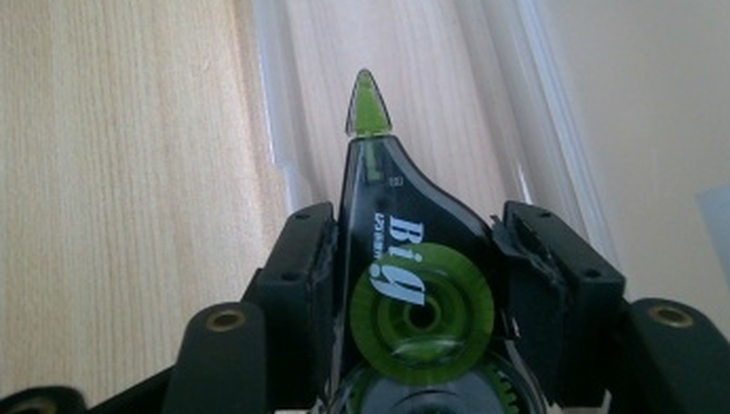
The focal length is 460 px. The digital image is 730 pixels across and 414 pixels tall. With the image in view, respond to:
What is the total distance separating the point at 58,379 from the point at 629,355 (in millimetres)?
144

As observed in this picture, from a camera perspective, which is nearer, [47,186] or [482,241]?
[482,241]

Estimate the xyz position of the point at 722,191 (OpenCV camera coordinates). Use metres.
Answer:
(0.100, -0.004, 0.124)

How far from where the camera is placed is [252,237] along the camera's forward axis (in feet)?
0.44

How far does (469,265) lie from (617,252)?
0.208 feet

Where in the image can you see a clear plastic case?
[300, 47]

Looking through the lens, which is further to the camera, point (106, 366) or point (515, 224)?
point (106, 366)

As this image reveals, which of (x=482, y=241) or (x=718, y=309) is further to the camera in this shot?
(x=718, y=309)

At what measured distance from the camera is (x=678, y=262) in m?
0.12

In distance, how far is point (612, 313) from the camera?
6.7 centimetres

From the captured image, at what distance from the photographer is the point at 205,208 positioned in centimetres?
13.8

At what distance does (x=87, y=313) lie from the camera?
13.5 cm

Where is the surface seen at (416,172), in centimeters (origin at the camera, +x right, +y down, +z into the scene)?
(1.0, -0.7, 8.9)

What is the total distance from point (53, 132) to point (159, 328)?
7.4cm

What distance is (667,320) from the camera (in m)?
0.07

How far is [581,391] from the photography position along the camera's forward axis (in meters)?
0.07

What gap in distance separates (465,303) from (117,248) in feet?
0.35

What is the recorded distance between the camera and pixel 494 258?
0.09 meters
